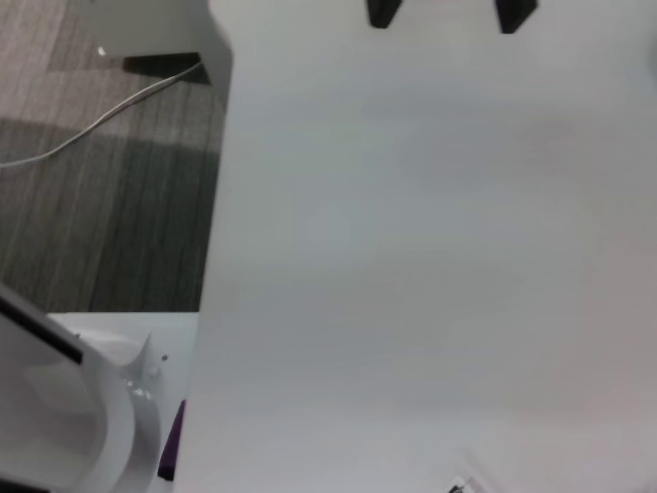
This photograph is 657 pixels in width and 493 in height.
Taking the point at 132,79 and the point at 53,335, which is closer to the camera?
the point at 53,335

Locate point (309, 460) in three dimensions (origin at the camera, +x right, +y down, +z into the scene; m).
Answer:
(-0.012, 0.100, 0.295)

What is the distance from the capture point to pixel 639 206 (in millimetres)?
339

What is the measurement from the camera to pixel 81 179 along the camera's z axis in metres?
1.386

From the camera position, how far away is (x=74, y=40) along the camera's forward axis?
1.589m

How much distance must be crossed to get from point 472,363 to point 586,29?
23.6 cm

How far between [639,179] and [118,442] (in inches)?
25.92

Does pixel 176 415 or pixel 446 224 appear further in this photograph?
pixel 176 415

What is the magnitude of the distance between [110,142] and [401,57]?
116.9 centimetres

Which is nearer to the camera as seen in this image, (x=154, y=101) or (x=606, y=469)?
(x=606, y=469)

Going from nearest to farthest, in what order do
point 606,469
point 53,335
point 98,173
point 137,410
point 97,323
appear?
point 606,469, point 53,335, point 137,410, point 97,323, point 98,173

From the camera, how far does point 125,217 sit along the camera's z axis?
132.5 cm

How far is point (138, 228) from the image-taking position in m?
1.309

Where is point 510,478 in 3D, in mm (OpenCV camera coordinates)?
(79, 104, 283)

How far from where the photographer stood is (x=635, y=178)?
1.138ft

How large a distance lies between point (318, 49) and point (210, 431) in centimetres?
25.3

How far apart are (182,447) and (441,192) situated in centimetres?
19.3

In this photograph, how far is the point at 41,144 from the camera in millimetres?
1447

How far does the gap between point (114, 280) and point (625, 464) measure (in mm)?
1130

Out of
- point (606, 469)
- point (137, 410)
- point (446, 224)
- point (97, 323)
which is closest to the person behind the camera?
point (606, 469)

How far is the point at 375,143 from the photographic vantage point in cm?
37.5

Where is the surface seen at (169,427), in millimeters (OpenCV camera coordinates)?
(-230, 250, 870)

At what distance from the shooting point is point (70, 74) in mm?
1539
